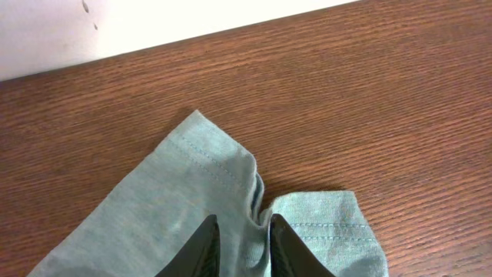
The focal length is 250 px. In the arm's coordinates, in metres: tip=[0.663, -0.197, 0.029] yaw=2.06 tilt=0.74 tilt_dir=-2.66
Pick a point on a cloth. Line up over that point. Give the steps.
Cloth: pixel (195, 180)
Spot straight below the gripper: (244, 224)
Error right in the picture ≈ -0.025 m
Error up in the picture ≈ 0.020 m
Picture right, in the arm's axes = (cos(yaw), sin(yaw)) = (cos(2.06), sin(2.06)) = (-0.470, 0.883)
Picture up, in the arm's axes = (-sin(yaw), cos(yaw)) = (-0.883, -0.470)
Move = error right · picture right + error up · picture up = -0.025 · (-0.470, 0.883) + 0.020 · (-0.883, -0.470) = (-0.006, -0.031) m
Target = tip + move = (0.663, -0.197) + (-0.006, -0.031) = (0.657, -0.228) m
Length of the move = √((-0.006)² + (-0.031)²) = 0.032 m
Lined up already (within 0.02 m)? 0.032 ≥ 0.02, so no
